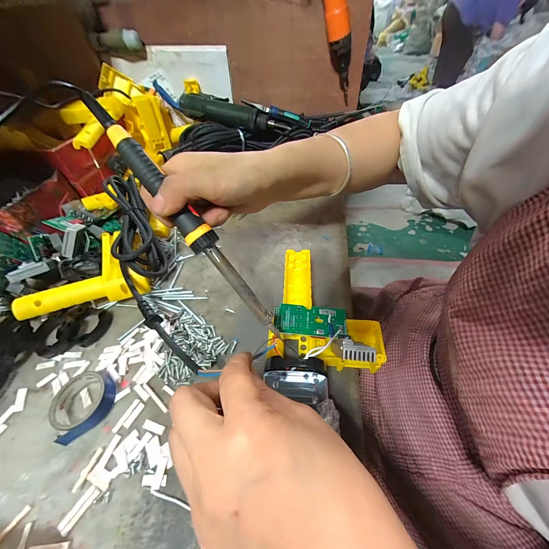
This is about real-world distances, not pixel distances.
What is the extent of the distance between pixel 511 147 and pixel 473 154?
29 mm

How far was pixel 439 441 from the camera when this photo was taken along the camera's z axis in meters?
0.283

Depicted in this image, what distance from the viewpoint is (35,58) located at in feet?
1.633

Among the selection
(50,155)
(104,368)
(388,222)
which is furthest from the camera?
(388,222)

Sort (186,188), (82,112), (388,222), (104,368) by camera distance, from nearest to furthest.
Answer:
(186,188) < (104,368) < (82,112) < (388,222)

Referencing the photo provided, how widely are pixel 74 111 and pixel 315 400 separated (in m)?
0.661

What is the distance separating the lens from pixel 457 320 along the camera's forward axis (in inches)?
8.93

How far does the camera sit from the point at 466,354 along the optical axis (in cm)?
21.0

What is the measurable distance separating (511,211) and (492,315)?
98mm

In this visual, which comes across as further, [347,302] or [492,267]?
[347,302]

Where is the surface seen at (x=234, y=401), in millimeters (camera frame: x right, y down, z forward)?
(-20, 63, 120)

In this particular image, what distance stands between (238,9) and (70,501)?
0.802 metres

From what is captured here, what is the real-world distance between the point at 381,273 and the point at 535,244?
1.298 meters

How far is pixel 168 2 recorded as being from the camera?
17.79 inches

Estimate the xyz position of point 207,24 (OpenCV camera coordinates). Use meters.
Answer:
(-0.135, -0.506, 0.484)

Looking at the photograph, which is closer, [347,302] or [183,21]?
[347,302]

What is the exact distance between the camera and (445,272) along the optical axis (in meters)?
1.378

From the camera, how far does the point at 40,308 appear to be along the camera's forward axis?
295 mm

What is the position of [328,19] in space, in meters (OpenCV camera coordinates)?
(0.098, -0.457, 0.430)

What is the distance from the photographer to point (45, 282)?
36.8 centimetres

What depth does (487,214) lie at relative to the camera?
0.244m

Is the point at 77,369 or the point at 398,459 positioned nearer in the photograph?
the point at 77,369

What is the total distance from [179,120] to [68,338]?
0.564m
